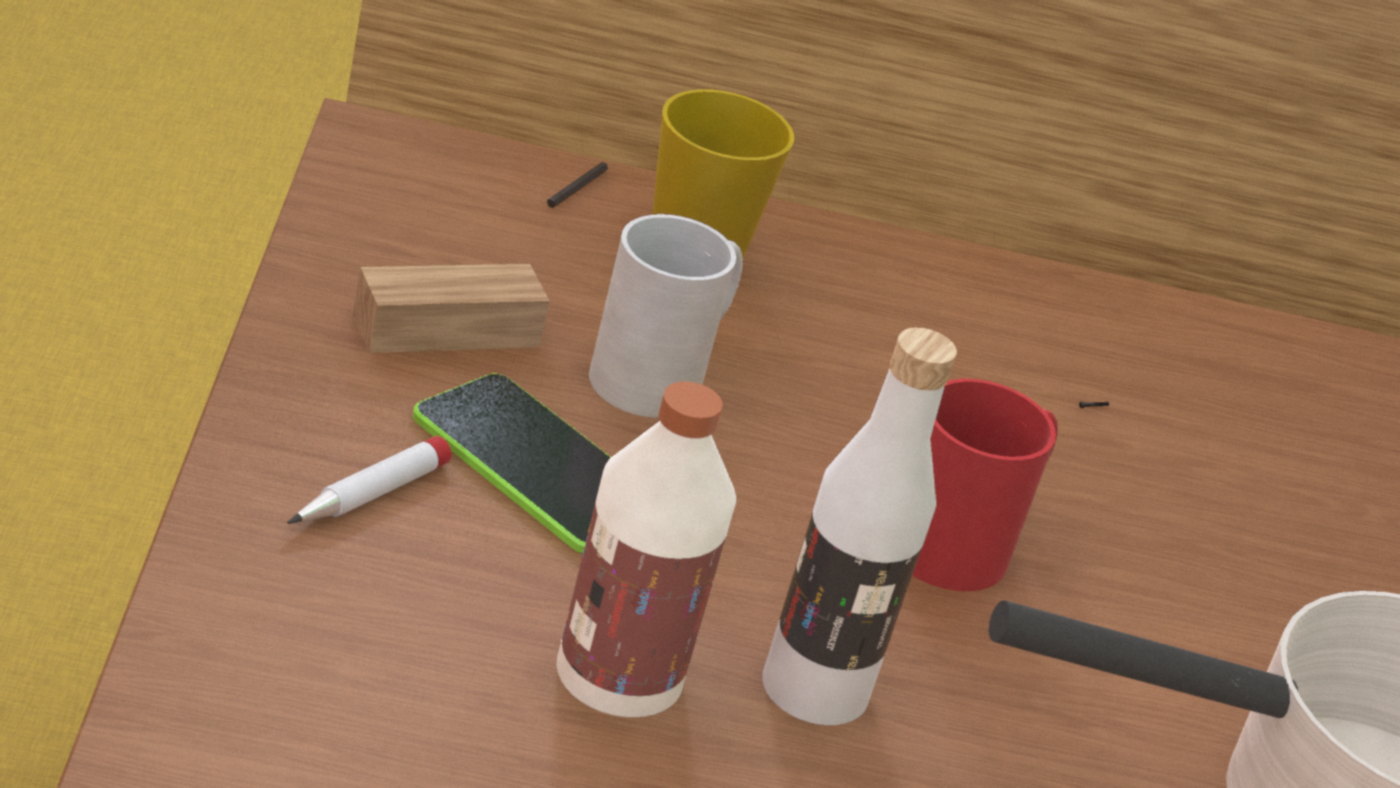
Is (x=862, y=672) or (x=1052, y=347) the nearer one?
(x=862, y=672)

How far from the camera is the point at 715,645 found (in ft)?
4.665

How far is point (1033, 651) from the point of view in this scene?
130.9 cm

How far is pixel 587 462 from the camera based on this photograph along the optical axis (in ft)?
4.982

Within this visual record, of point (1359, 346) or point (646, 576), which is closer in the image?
point (646, 576)

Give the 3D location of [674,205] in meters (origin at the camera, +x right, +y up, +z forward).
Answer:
(-0.017, 0.123, 1.685)

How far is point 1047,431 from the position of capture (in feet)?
4.903

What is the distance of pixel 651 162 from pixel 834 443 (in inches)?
22.74

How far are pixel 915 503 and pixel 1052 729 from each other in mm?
193

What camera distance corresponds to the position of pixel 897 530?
51.69 inches

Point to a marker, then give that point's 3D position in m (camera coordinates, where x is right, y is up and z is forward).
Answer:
(377, 480), at (-0.181, -0.049, 1.450)

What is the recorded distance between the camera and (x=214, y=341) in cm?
285.9

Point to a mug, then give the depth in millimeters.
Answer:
(982, 481), 1463 millimeters

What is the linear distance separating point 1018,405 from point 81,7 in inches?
86.21

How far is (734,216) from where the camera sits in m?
1.681

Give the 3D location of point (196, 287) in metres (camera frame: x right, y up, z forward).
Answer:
(-0.573, 0.121, 2.935)

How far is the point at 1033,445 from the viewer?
1.512 meters

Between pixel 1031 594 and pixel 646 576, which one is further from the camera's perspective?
pixel 1031 594

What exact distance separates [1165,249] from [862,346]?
20.74 inches
